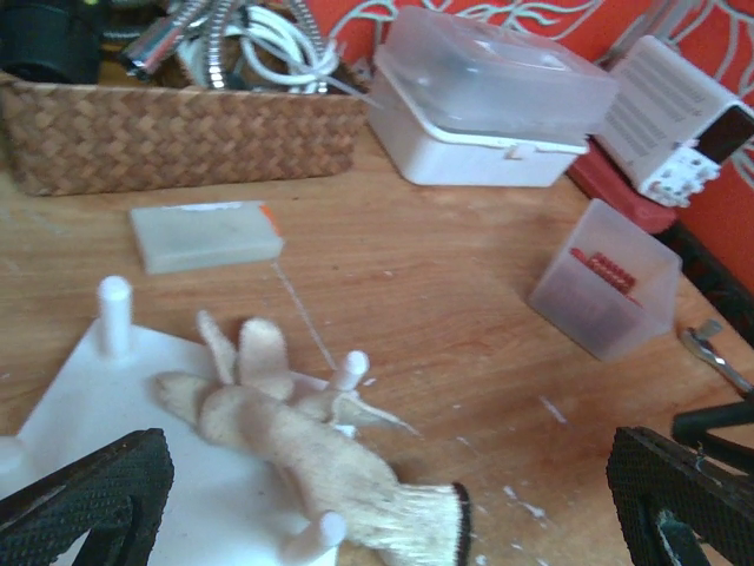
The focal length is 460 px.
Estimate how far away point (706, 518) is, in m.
0.066
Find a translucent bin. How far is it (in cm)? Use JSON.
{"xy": [610, 311], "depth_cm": 39.6}
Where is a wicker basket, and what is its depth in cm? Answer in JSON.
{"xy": [79, 140], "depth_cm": 28.9}
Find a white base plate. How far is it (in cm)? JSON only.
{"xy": [231, 513], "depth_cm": 22.2}
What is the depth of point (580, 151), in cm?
57.5
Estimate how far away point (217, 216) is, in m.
0.337
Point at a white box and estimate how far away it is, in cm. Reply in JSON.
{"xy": [430, 153], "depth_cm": 46.8}
